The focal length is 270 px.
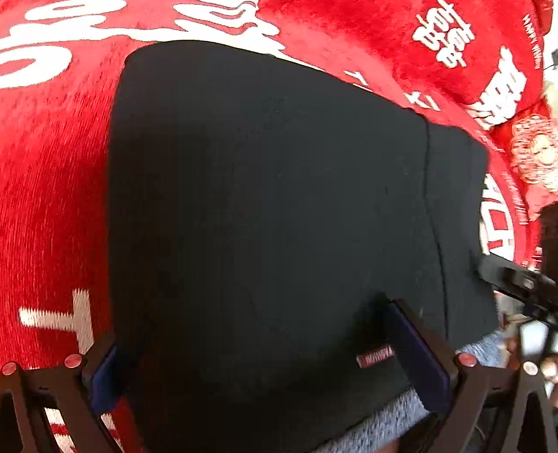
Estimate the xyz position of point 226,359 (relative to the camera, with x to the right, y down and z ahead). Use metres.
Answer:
(-0.018, 0.047, 0.086)

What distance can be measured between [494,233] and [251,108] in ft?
1.634

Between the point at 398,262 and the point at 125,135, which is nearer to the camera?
the point at 125,135

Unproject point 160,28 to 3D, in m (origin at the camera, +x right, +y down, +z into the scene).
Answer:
(-0.106, -0.182, 0.178)

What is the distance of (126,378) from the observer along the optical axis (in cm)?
7.2

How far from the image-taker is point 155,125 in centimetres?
8.8

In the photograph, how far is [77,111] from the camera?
0.118 meters

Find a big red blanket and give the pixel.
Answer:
[15, 191]

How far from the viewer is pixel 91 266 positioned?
103mm

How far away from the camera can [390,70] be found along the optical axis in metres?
0.457

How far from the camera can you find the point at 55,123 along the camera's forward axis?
109 millimetres

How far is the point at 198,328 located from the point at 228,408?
0.113 feet

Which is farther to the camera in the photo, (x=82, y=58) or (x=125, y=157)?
(x=82, y=58)

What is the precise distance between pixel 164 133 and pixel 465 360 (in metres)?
0.132

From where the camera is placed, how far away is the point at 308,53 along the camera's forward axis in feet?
0.863

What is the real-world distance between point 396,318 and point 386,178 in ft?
0.227

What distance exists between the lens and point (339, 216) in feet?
0.369

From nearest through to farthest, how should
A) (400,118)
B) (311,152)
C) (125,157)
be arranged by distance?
(125,157) → (311,152) → (400,118)
